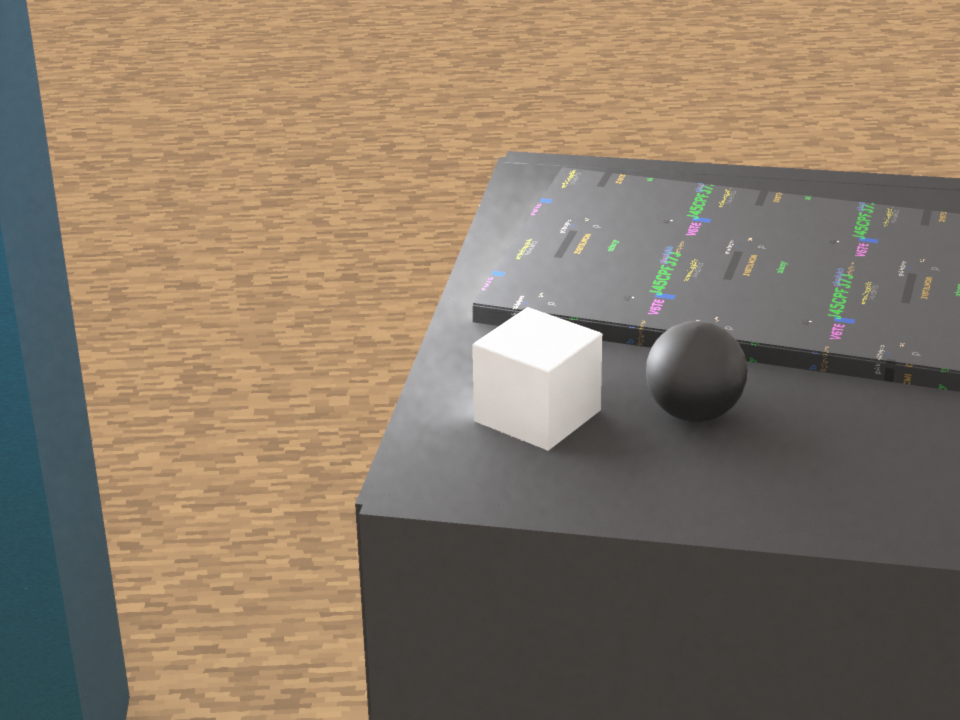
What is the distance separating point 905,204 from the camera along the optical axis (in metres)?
0.964

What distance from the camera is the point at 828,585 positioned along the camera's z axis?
2.322 ft

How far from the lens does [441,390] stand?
2.664 feet

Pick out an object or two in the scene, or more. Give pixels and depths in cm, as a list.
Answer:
- ball [696, 371]: 75.9 cm

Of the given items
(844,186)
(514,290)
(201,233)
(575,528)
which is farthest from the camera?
(201,233)

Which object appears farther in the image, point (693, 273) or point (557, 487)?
point (693, 273)

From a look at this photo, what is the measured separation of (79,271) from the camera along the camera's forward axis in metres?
3.770

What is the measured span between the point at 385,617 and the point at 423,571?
1.21 inches

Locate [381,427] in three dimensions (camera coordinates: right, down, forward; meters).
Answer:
(-0.174, 0.119, 3.242)

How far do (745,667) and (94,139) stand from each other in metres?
3.805

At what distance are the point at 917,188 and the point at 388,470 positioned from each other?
376 mm

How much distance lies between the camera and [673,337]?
0.769 meters

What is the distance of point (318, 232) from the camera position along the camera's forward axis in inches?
153.72

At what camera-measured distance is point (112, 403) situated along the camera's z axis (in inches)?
130.95

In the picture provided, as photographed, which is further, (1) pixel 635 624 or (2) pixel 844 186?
(2) pixel 844 186

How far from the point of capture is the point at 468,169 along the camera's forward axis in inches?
163.99

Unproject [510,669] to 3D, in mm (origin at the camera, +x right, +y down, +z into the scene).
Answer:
(13, 128, 758)

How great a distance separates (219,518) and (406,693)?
227.6 cm
